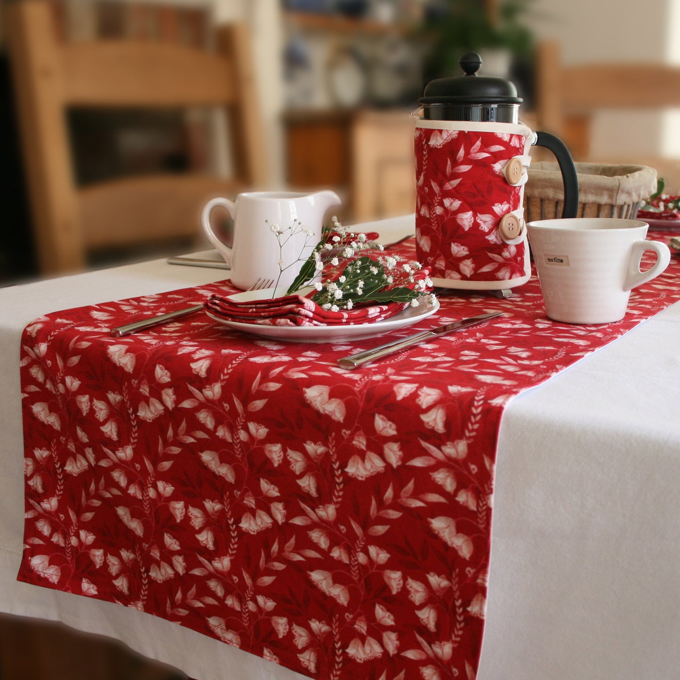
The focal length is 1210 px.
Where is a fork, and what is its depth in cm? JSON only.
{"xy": [176, 313], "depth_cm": 116.5}
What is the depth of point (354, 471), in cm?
96.9
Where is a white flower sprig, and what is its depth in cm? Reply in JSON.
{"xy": [357, 273], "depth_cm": 113.5}
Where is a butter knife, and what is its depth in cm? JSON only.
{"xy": [410, 341], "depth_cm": 106.3}
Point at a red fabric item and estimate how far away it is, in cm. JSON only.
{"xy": [305, 310], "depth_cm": 105.2}
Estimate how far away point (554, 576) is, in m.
0.92
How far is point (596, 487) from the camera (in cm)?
90.9
